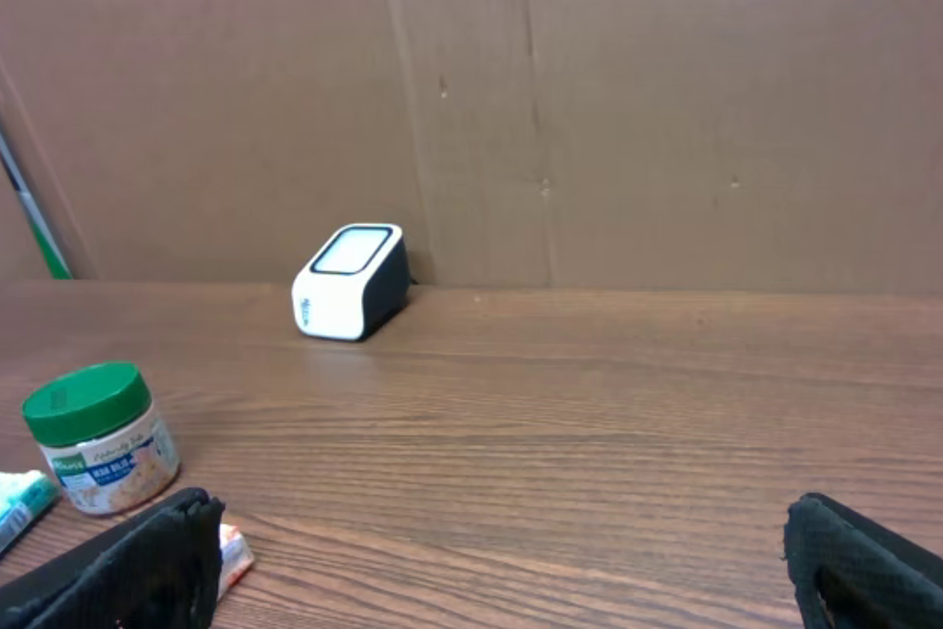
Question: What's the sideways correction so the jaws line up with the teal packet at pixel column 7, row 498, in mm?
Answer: 334 left

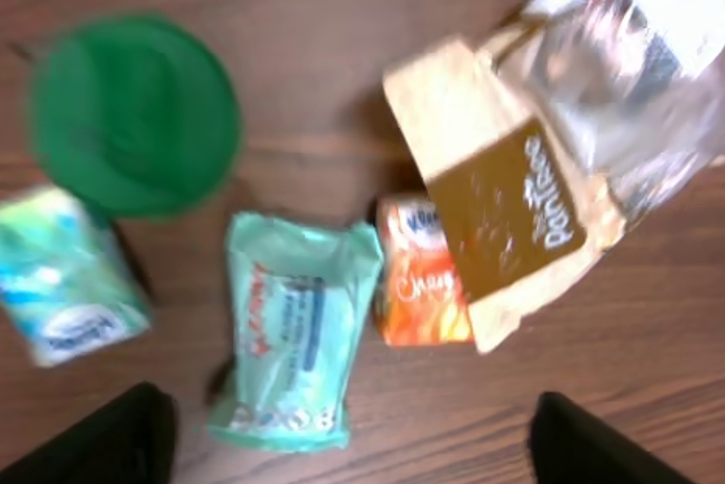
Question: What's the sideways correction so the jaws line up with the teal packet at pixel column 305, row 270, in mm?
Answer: 21 left

